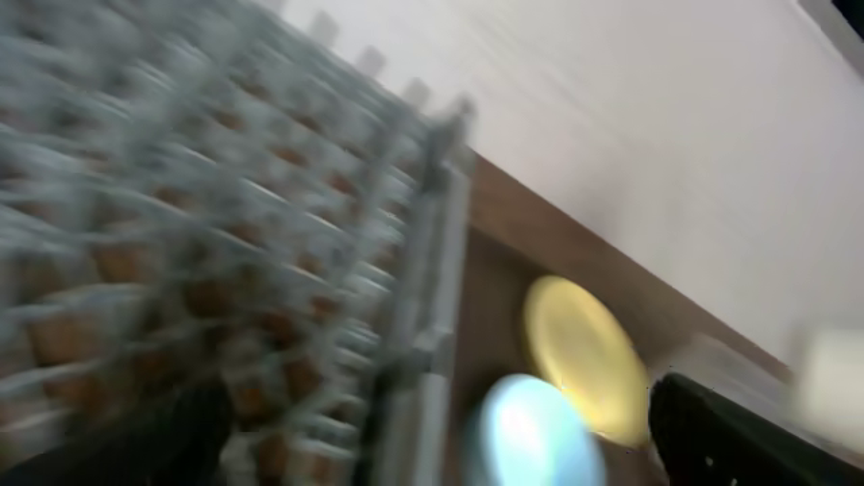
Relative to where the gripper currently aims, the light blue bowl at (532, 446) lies 8.8 cm right and 26.6 cm down.
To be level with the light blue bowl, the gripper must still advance 20.4 cm.
